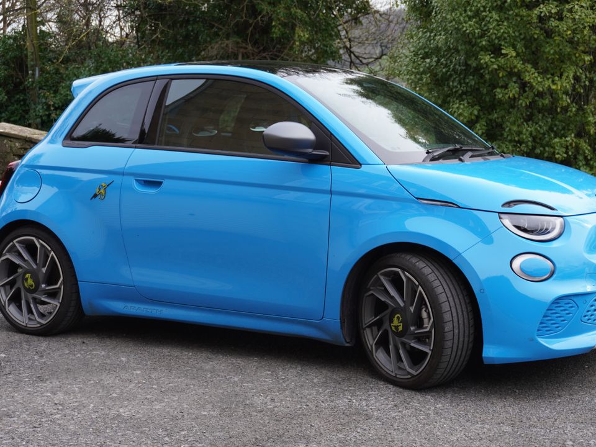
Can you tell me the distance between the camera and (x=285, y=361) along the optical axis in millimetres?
4862

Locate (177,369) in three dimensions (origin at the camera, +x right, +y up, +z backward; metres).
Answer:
(-0.68, -0.82, -4.70)

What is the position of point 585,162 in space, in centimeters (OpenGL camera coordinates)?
(510, 107, -1458)

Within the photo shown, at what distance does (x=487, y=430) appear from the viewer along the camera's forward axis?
3715mm

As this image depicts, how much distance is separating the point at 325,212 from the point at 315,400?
971mm

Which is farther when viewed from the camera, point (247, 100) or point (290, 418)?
point (247, 100)

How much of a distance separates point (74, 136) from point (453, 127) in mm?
2424

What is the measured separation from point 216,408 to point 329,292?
862 millimetres

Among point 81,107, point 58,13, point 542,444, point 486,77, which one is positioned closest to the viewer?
point 542,444

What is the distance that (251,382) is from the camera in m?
4.44

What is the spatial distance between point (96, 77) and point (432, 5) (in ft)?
36.0

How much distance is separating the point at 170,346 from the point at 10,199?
1.44 m

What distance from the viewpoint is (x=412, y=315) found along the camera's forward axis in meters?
4.19

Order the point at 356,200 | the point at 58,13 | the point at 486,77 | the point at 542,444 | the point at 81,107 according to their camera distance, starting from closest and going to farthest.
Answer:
1. the point at 542,444
2. the point at 356,200
3. the point at 81,107
4. the point at 486,77
5. the point at 58,13

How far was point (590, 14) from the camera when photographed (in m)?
12.6

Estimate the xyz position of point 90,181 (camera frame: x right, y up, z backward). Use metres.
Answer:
(-1.27, 0.26, -5.12)

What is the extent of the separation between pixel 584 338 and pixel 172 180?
7.93 ft

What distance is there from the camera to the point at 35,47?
716 inches

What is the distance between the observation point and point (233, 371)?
4.65m

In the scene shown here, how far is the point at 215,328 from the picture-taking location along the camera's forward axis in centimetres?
571

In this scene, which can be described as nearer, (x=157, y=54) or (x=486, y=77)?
(x=486, y=77)

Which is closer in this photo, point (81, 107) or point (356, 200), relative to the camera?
point (356, 200)

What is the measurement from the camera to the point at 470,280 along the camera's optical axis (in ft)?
13.2
